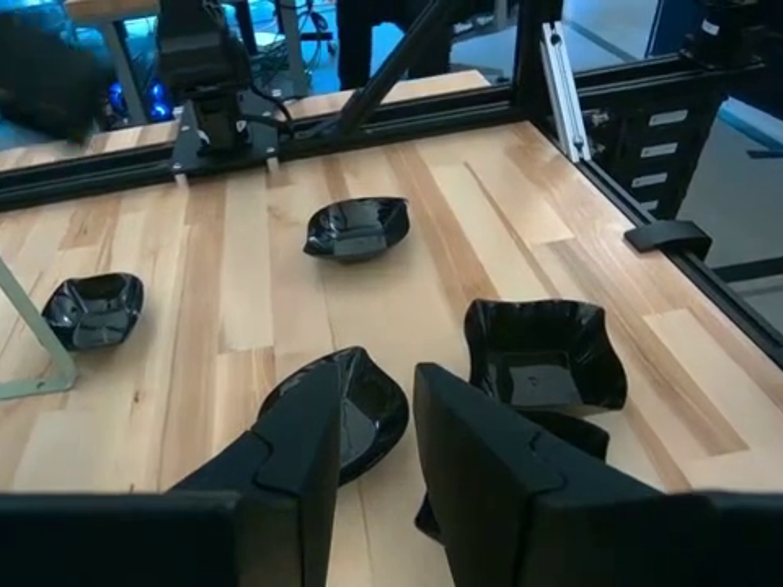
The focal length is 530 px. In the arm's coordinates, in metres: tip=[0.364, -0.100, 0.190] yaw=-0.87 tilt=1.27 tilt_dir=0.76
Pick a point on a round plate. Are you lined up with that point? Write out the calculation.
Round plate: pixel (361, 406)
Going straight down, the gripper lands: below the picture
Gap right in the picture: about -0.021 m
Gap up in the picture: about 0.142 m
Picture right, in the arm's axes = (cos(yaw), sin(yaw)) = (cos(-0.87), sin(-0.87)) = (0.645, -0.764)
Picture up, in the arm's axes = (-sin(yaw), cos(yaw)) = (0.764, 0.645)
Move = gap right * picture right + gap up * picture up = -0.021 * (0.645, -0.764) + 0.142 * (0.764, 0.645) = (0.095, 0.108) m
Goal = tip + move = (0.364, -0.100) + (0.095, 0.108) = (0.459, 0.008) m
Distance to move = sqrt(0.095^2 + 0.108^2) = 0.144 m
Lined up (within 0.02 m)? 0.144 >= 0.02, so no
